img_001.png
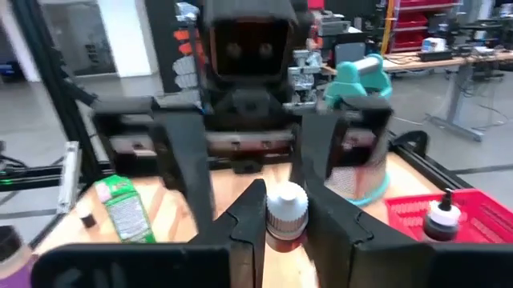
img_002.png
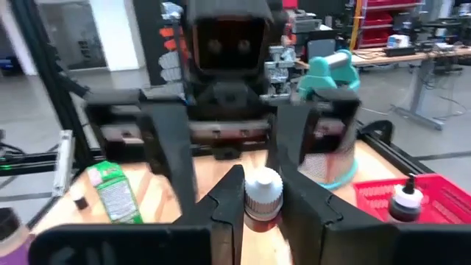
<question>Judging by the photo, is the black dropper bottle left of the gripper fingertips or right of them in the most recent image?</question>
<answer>right</answer>
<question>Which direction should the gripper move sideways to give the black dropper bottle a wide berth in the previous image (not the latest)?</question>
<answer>left</answer>
